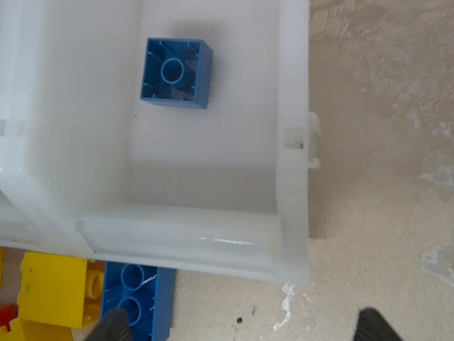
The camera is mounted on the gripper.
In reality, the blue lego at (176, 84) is four centimetres wide.
